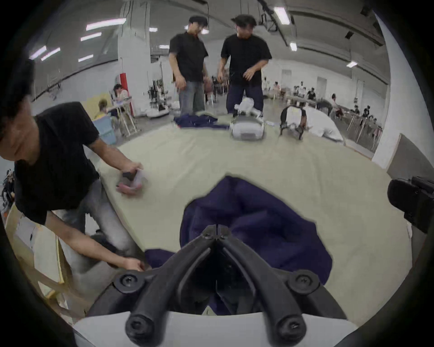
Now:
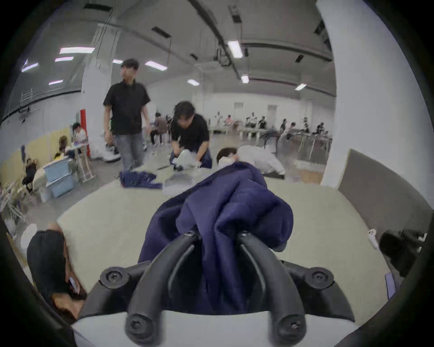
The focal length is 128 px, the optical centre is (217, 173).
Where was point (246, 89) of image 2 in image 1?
[295, 57]
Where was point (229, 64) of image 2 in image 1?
[276, 29]
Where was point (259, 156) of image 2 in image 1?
[321, 118]
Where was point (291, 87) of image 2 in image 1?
[342, 62]
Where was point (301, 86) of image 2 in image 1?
[352, 64]
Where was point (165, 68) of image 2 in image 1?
[207, 31]
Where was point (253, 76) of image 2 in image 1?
[301, 44]
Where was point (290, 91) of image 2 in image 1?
[341, 67]
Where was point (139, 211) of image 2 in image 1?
[204, 145]
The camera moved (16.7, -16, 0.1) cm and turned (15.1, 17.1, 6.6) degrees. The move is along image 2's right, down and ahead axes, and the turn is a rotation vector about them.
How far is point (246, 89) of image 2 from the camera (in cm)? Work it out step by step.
In image 1: (295, 57)
Lens distortion: too large to triangulate
Estimated depth ≈ 695.6 cm
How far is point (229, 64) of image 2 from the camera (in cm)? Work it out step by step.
In image 1: (276, 29)
Lens distortion: too large to triangulate
Estimated depth ≈ 435.9 cm
